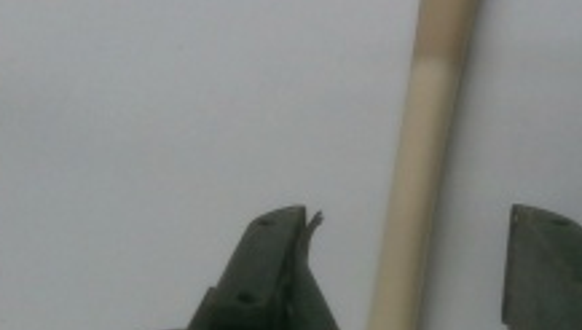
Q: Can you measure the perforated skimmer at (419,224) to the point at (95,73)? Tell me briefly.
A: The estimated distance from the point at (95,73) to the perforated skimmer at (419,224) is 17.3 centimetres.
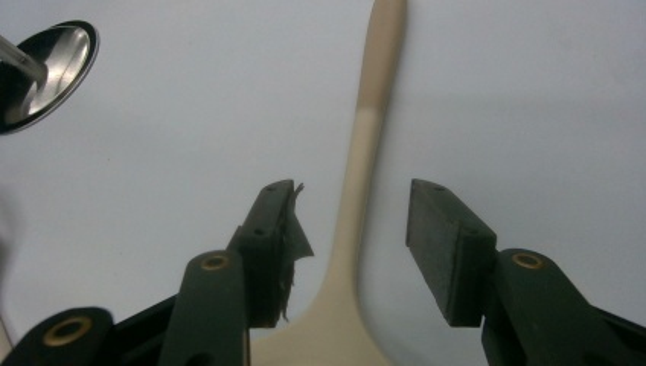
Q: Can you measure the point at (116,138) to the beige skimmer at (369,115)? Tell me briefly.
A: The estimated distance from the beige skimmer at (369,115) to the point at (116,138) is 20.6 centimetres.
